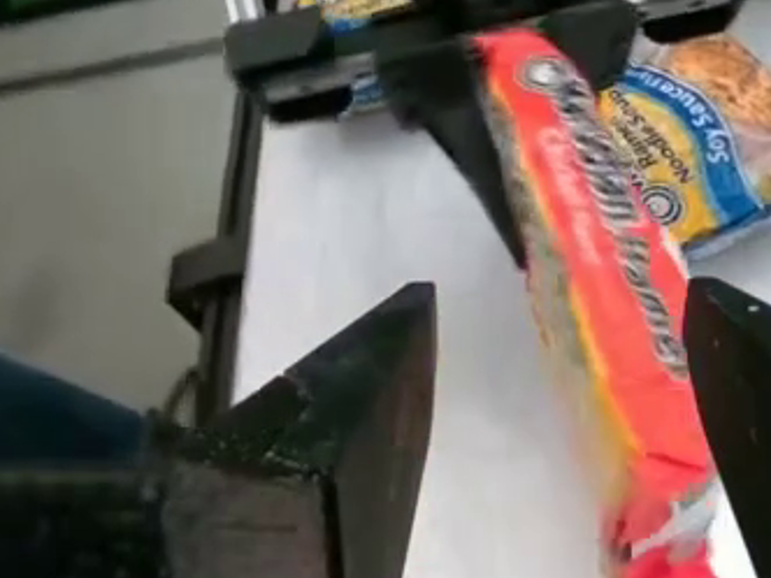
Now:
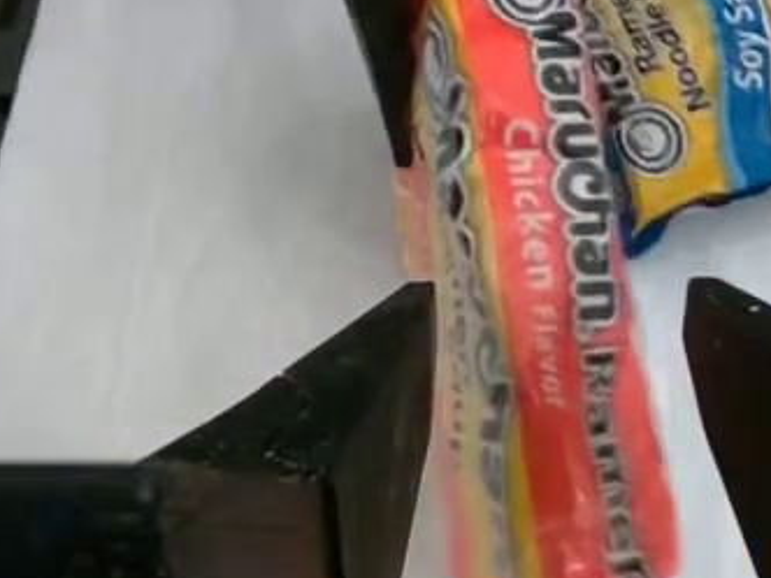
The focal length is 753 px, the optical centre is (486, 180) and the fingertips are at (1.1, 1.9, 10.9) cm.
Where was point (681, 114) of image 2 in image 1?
[676, 186]
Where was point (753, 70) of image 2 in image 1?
[720, 151]
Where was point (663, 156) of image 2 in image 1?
[669, 214]
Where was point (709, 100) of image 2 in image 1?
[693, 174]
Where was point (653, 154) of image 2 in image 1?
[663, 213]
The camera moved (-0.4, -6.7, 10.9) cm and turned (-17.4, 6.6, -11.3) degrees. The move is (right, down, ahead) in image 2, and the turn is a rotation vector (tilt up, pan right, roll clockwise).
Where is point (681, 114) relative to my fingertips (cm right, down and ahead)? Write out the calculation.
Same point in image 1: (676, 186)
Lens distortion: small
Corrected for the turn = (676, 186) rotated by (17.4, -6.6, 11.3) degrees = (609, -15)
Disparity in y = -15 - 114 = -129 px
Pixels from centre = -15 - 180 = -195 px
Depth = (focal length × move down - pixels from centre × move ahead) / disparity = (753 × (-6.7) - (-195) × 10.9) / (-129) = (-5045.1 - (-2125.5)) / (-129) = -2919.6 / (-129) = 22.6 cm
Right of the camera = (x - centre x) × depth / focal length = (681 - 486) × 22.6 / 753 = 5.9 cm
Down from the camera = (y - centre y) × depth / focal length = (114 - 180) × 22.6 / 753 = -2.0 cm
Offset = (right, down, depth) - fingertips = (5.9, -2.0, 22.6) - (1.1, 1.9, 10.9) = (4.8, -3.9, 11.7) cm
If I closed now, would that point be between the fingertips? no
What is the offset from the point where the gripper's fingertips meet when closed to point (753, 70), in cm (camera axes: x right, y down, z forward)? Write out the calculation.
Same point in image 1: (720, 151)
Lens distortion: small
Corrected for the turn = (720, 151) rotated by (17.4, -6.6, 11.3) degrees = (661, -42)
Disparity in y = -42 - 70 = -112 px
Pixels from centre = -42 - 180 = -222 px
Depth = (focal length × move down - pixels from centre × move ahead) / disparity = (753 × (-6.7) - (-222) × 10.9) / (-112) = (-5045.1 - (-2419.8)) / (-112) = -2625.3 / (-112) = 23.4 cm
Right of the camera = (x - centre x) × depth / focal length = (753 - 486) × 23.4 / 753 = 8.3 cm
Down from the camera = (y - centre y) × depth / focal length = (70 - 180) × 23.4 / 753 = -3.4 cm
Offset = (right, down, depth) - fingertips = (8.3, -3.4, 23.4) - (1.1, 1.9, 10.9) = (7.2, -5.3, 12.5) cm
If I closed now, would that point be between the fingertips? no
